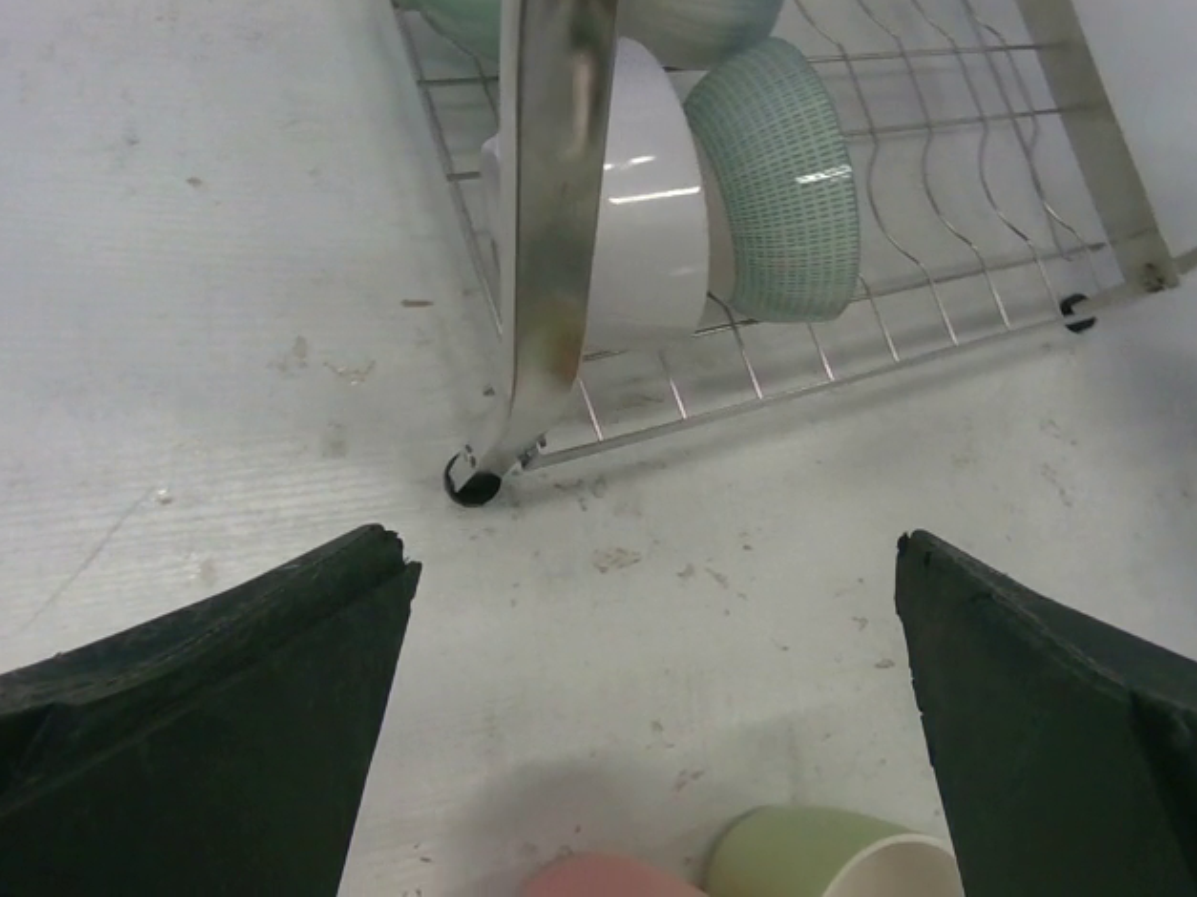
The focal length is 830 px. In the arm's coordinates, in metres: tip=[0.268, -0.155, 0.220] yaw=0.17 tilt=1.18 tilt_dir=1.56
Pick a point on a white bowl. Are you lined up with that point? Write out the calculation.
White bowl: at (648, 271)
Spot straight below the gripper: (461, 608)
Offset right in the image ≈ 0.034 m
Offset up in the image ≈ 0.105 m
Image right, in the arm's axes = (cos(yaw), sin(yaw)) = (cos(0.17), sin(0.17)) = (0.986, 0.169)
Image up, in the arm's axes = (-sin(yaw), cos(yaw)) = (-0.169, 0.986)
Move = offset right × image right + offset up × image up = 0.034 × (0.986, 0.169) + 0.105 × (-0.169, 0.986) = (0.016, 0.109) m
Goal = tip + move = (0.268, -0.155) + (0.016, 0.109) = (0.284, -0.046) m
Distance to move = √(0.016² + 0.109²) = 0.110 m
Lined up (within 0.02 m)? 0.110 ≥ 0.02, so no
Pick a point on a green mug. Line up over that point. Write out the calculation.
Green mug: at (795, 850)
Spot straight below the gripper: (461, 608)
Offset right in the image ≈ 0.113 m
Offset up in the image ≈ -0.085 m
Image right, in the arm's axes = (cos(yaw), sin(yaw)) = (cos(0.17), sin(0.17)) = (0.986, 0.169)
Image up, in the arm's axes = (-sin(yaw), cos(yaw)) = (-0.169, 0.986)
Move = offset right × image right + offset up × image up = 0.113 × (0.986, 0.169) + (-0.085) × (-0.169, 0.986) = (0.126, -0.065) m
Goal = tip + move = (0.268, -0.155) + (0.126, -0.065) = (0.394, -0.220) m
Distance to move = √(0.126² + (-0.065)²) = 0.142 m
Lined up to begin with (within 0.02 m)? 0.142 ≥ 0.02, so no
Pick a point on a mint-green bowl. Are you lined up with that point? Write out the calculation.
Mint-green bowl: at (760, 113)
Spot straight below the gripper: (461, 608)
Offset right in the image ≈ 0.069 m
Offset up in the image ≈ 0.164 m
Image right, in the arm's axes = (cos(yaw), sin(yaw)) = (cos(0.17), sin(0.17)) = (0.986, 0.169)
Image up, in the arm's axes = (-sin(yaw), cos(yaw)) = (-0.169, 0.986)
Move = offset right × image right + offset up × image up = 0.069 × (0.986, 0.169) + 0.164 × (-0.169, 0.986) = (0.040, 0.173) m
Goal = tip + move = (0.268, -0.155) + (0.040, 0.173) = (0.308, 0.018) m
Distance to move = √(0.040² + 0.173²) = 0.178 m
Lined up (within 0.02 m)? 0.178 ≥ 0.02, so no
